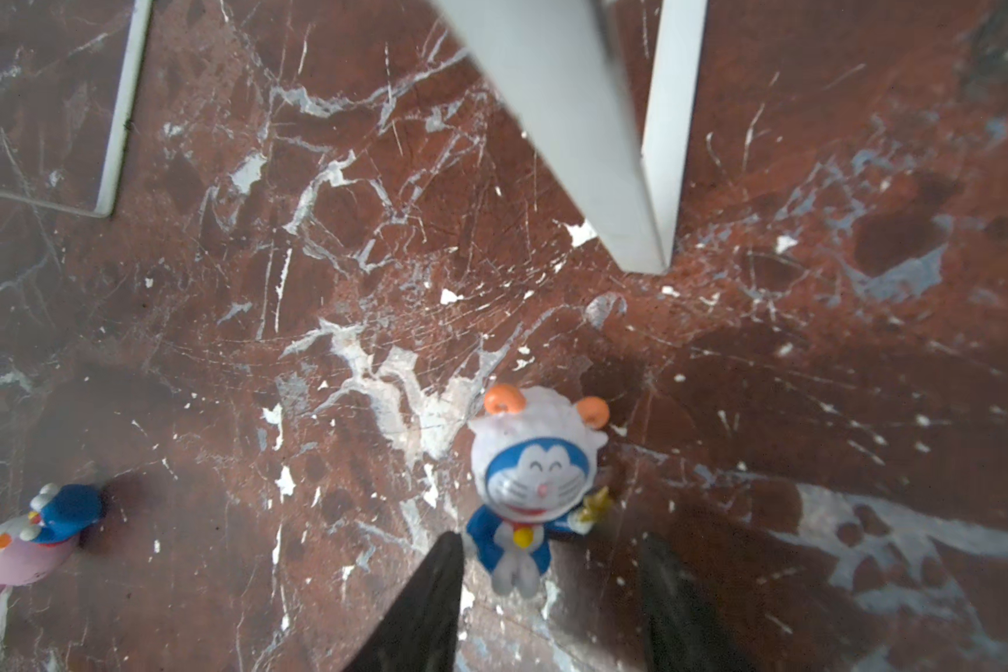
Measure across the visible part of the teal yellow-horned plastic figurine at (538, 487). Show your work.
Actual size ≈ 4.9 cm
Edge pixels: (534, 593), (542, 387)
Size in pixels = sqrt((542 - 534)^2 + (593 - 387)^2) = 206 px
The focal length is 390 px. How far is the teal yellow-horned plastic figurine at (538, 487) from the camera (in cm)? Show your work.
Distance from the camera = focal length * actual size / size in pixels = 390 * 4.9 / 206 = 9.3 cm
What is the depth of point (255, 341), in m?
0.163
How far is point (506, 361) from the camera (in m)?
0.123
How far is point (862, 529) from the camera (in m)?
0.089
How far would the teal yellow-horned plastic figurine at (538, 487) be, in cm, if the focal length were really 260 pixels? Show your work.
Distance from the camera = focal length * actual size / size in pixels = 260 * 4.9 / 206 = 6.2 cm
